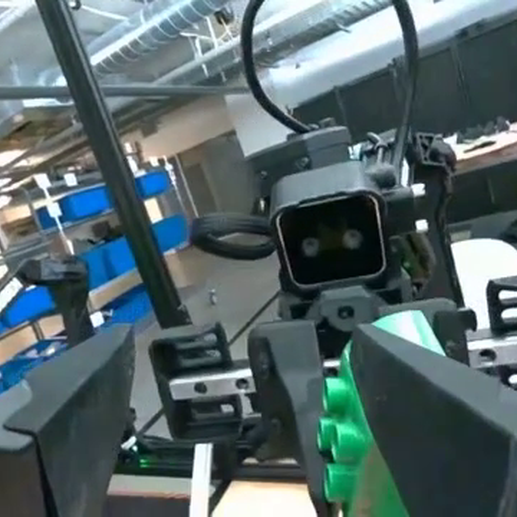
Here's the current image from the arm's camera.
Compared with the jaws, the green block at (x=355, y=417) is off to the right.
